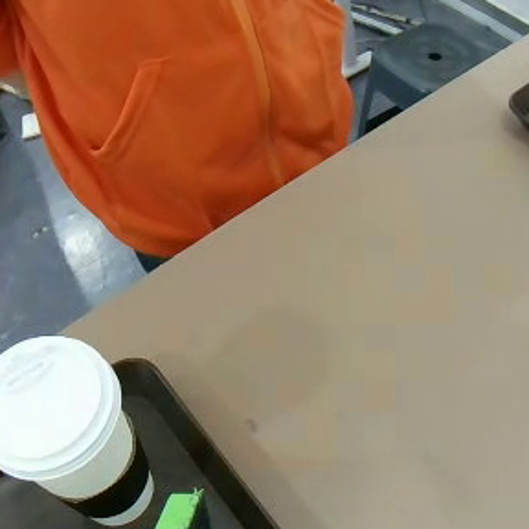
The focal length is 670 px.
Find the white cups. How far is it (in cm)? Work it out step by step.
Location: (65, 425)
Opposite edges: (40, 485), (106, 362)
Size in the image = √((106 − 40)² + (485 − 362)²) = 140 px
True size ≈ 8.3 cm
Distance from the camera = focal length × true size ÷ size in the image = 670 × 8.3 ÷ 140 = 39.7 cm
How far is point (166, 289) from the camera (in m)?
0.62
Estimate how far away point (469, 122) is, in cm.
68.6
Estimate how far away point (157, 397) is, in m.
0.55
